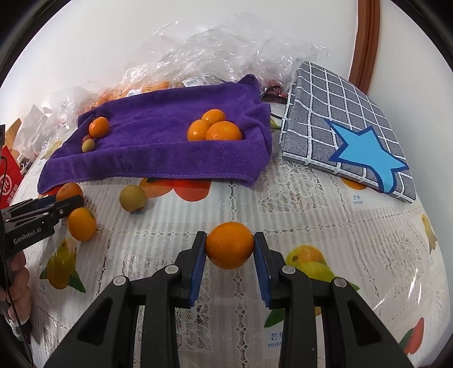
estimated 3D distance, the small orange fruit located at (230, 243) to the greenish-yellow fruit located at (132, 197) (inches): 4.2
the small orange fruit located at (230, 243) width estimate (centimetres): 3.2
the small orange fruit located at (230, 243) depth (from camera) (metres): 0.103
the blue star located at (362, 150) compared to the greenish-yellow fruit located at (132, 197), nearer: greenish-yellow fruit
